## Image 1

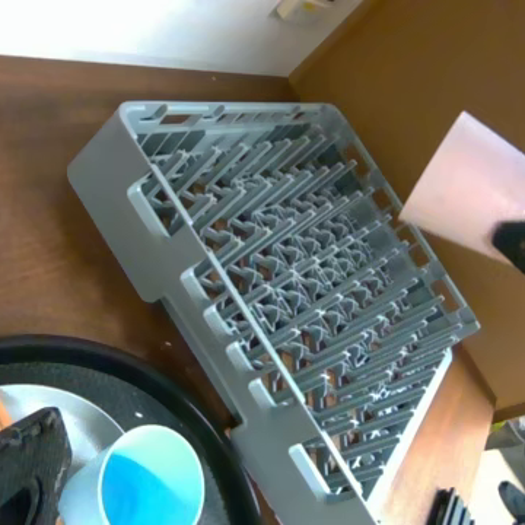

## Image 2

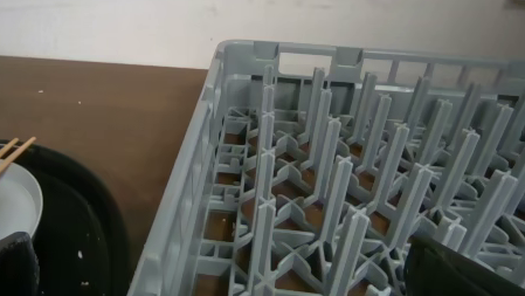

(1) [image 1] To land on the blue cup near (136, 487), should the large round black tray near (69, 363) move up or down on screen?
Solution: down
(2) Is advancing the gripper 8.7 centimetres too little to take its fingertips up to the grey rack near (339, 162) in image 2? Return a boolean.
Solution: true
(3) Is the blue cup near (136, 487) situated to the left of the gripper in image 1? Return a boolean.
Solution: true
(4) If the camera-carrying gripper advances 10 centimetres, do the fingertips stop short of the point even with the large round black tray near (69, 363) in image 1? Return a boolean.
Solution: true
